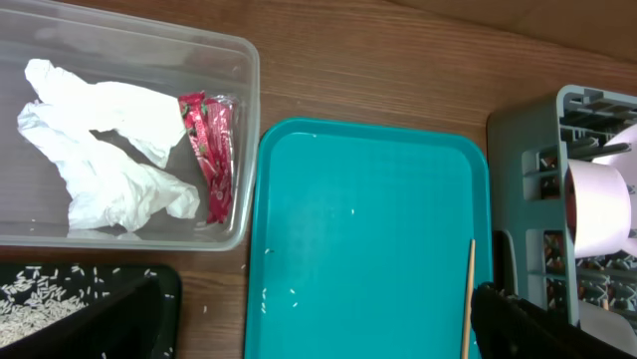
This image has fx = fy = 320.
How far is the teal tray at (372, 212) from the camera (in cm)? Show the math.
Real span ≈ 29.9 cm
Edge pixels: (252, 237), (490, 249)
Apparent span = √((490 − 252)² + (249 − 237)²) = 238 px
Distance from the camera = focal length × real span / apparent span = 320 × 29.9 / 238 = 40.2 cm
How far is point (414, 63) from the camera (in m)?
0.446
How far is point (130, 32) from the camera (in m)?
0.283
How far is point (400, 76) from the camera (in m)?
0.438
